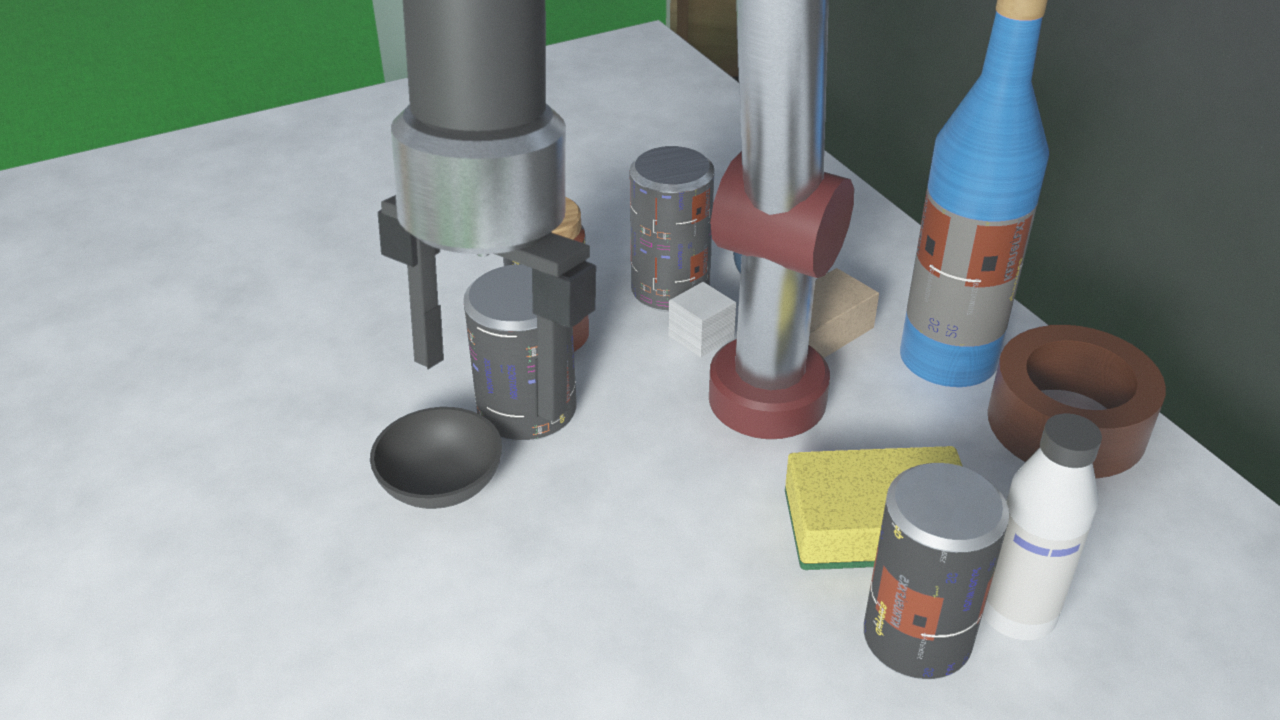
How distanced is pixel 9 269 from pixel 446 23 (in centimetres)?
78.6

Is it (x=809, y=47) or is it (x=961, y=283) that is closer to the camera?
(x=809, y=47)

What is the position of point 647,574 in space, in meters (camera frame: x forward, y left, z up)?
(0.777, -0.005, -0.138)

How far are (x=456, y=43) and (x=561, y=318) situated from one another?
0.112 m

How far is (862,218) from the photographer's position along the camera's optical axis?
3.597 ft

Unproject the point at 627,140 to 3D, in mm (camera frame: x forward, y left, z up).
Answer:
(1208, 13, 220)

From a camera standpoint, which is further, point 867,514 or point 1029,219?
point 1029,219

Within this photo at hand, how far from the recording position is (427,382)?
0.924m

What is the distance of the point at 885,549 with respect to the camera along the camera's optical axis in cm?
67.3

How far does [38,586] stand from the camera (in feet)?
2.533

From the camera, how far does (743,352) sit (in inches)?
33.66

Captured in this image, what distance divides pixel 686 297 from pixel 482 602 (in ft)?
1.001

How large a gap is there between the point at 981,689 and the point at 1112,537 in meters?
0.163

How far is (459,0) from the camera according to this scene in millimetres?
413

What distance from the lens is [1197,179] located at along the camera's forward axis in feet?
3.552

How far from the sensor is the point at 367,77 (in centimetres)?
326.1

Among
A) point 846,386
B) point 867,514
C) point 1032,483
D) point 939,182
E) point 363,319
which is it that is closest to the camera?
point 1032,483
